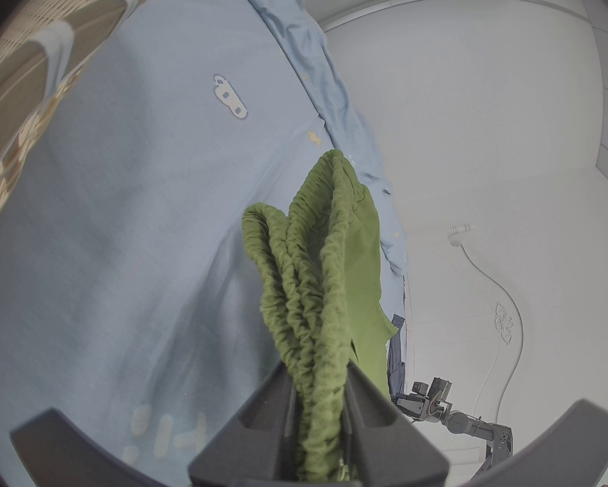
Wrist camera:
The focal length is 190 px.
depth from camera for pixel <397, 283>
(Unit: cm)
About 87.6 centimeters.
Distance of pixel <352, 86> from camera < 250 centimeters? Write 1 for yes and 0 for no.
1
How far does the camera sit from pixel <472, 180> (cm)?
About 129.9 centimeters.
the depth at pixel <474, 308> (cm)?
About 76.9 centimeters.
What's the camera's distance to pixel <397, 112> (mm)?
About 1124 millimeters.
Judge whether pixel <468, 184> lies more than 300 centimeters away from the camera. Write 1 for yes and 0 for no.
0
